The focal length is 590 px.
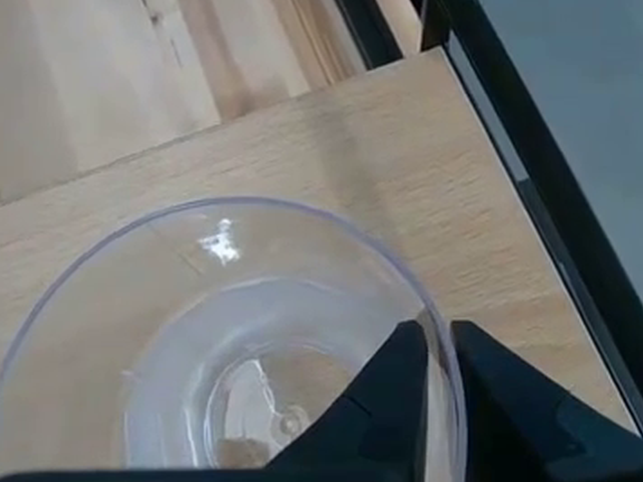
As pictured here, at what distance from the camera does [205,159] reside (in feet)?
0.62

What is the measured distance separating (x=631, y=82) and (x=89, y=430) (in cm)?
131.3

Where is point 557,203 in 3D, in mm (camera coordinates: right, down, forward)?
(60, -10, 144)

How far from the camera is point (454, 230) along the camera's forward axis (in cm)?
17.6

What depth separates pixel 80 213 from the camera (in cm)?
18.8

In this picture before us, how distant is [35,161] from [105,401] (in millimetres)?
241

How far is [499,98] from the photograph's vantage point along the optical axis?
15.2 centimetres

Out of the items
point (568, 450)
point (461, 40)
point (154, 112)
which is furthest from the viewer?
point (154, 112)

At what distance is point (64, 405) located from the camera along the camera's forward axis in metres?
0.16

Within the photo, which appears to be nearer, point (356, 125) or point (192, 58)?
point (356, 125)

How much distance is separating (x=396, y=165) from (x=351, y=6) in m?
0.21

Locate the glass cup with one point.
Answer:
[217, 351]

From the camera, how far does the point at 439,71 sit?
19.3cm

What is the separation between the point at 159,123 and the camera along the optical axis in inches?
14.19

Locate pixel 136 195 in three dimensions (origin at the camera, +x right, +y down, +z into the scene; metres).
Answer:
(-0.056, -0.014, 0.188)

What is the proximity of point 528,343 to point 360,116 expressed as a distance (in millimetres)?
89

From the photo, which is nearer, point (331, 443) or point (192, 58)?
point (331, 443)

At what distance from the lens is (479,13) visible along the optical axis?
0.526 feet
